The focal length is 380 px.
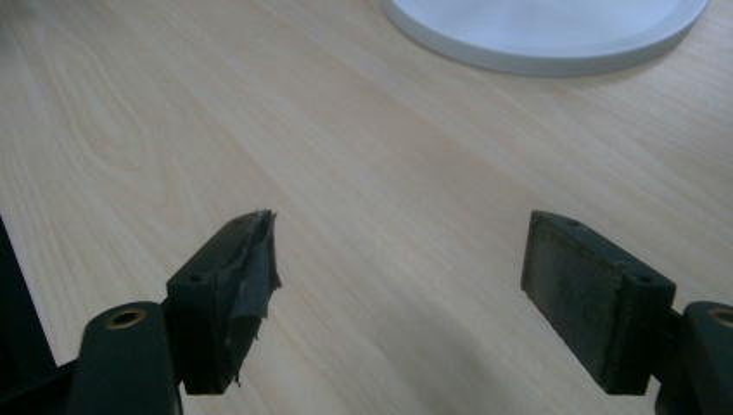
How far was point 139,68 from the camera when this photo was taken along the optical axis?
24.0 cm

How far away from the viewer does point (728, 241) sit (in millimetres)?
151

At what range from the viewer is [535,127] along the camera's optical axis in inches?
7.48

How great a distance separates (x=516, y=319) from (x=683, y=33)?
0.203 meters

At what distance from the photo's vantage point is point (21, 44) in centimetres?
26.4

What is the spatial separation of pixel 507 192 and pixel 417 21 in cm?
12.2

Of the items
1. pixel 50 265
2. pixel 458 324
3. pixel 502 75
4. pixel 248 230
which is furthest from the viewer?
pixel 502 75

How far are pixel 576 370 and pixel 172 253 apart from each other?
168 mm

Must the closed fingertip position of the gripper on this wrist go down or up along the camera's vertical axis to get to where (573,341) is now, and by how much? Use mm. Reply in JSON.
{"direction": "down", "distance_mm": 22}

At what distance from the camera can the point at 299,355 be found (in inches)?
5.49

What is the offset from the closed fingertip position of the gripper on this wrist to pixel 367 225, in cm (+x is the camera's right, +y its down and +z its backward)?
(-0.8, 0.2, -5.4)

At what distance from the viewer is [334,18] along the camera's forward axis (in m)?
0.253

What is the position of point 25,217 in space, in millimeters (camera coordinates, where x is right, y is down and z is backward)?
(-167, 5, -183)

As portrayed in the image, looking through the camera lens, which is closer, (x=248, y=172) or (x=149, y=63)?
(x=248, y=172)

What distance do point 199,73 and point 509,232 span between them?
203 mm

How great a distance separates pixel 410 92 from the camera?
20.9 centimetres

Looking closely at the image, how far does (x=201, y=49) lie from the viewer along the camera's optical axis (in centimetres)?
24.5

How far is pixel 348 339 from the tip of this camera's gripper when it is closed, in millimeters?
54

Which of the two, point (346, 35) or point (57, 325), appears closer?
point (57, 325)

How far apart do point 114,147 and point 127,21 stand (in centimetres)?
12.7

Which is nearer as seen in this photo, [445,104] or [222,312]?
[222,312]

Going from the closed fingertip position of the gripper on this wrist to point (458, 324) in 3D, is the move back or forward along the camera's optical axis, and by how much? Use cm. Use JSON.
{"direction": "forward", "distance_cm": 2.9}

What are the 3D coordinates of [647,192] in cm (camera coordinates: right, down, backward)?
(12.5, -0.6, -16.6)

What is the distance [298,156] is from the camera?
190 mm

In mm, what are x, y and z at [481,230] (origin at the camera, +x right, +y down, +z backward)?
(50, 10, -161)

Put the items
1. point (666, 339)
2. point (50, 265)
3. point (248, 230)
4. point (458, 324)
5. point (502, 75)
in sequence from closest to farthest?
point (666, 339) → point (248, 230) → point (458, 324) → point (50, 265) → point (502, 75)

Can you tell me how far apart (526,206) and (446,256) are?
0.044 m
